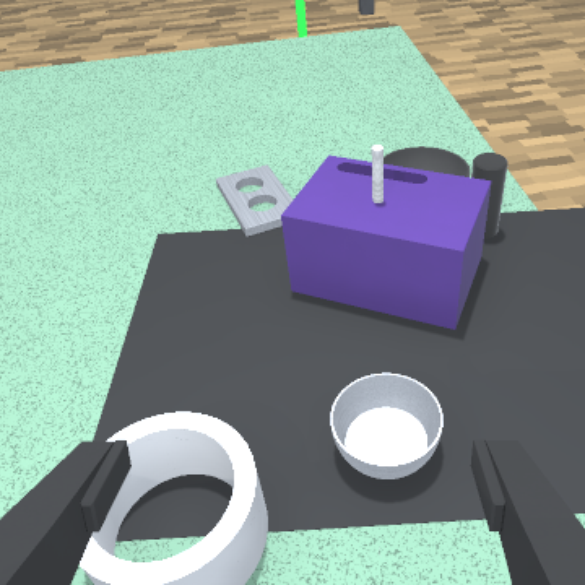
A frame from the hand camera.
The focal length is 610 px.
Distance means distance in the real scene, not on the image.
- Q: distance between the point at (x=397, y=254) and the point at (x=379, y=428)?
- 5 inches
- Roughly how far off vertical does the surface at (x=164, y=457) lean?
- 0 degrees
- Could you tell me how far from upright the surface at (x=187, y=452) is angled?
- 0 degrees
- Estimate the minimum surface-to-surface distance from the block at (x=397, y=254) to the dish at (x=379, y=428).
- 3 inches
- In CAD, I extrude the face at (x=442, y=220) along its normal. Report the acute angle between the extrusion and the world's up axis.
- 0 degrees
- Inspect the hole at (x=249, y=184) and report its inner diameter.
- 1 inch
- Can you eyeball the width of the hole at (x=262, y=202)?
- 1 inch
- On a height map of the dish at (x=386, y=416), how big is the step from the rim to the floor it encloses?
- 1 inch
